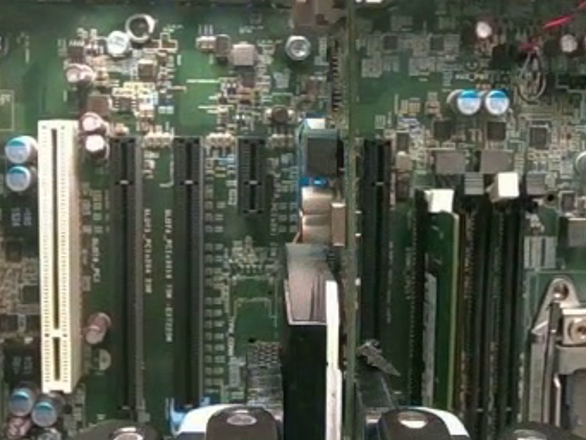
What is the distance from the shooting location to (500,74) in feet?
0.74

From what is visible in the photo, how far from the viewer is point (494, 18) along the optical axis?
222 millimetres

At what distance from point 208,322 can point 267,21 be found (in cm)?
10.2

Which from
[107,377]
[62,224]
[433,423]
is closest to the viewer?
[433,423]

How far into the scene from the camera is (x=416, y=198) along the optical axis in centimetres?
23.0

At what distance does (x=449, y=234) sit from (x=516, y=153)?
47 mm

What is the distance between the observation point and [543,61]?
0.22 meters

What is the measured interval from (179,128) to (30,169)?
0.162ft

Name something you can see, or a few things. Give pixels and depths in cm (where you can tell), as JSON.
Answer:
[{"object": "green motherboard", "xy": [251, 131], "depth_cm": 22.3}, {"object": "gpu", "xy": [308, 382]}]

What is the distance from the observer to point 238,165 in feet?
0.72

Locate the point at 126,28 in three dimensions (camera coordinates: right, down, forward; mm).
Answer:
(-54, -62, 214)

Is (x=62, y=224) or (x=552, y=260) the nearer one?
(x=62, y=224)

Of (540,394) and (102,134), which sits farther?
(540,394)

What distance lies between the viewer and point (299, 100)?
0.729ft

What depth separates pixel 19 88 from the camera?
0.21 metres

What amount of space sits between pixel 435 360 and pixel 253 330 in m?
0.06

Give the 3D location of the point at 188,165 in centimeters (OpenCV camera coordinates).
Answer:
(-3.4, -1.8, 21.9)

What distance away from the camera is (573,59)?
0.740 feet
